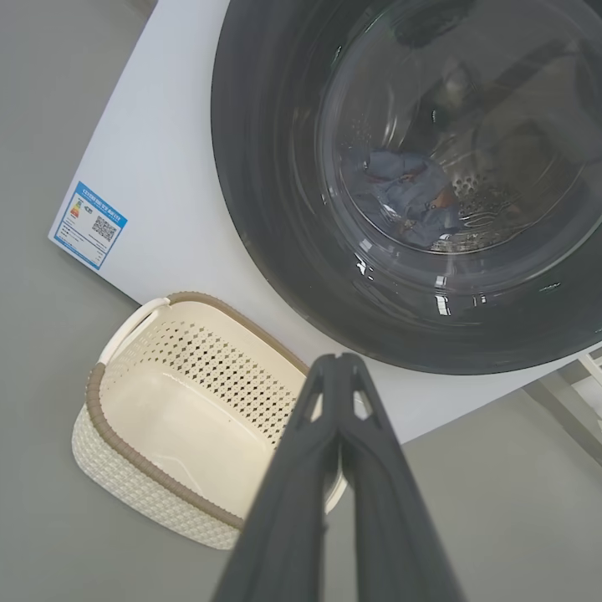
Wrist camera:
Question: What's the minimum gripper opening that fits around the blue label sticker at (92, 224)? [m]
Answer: 0.068m.

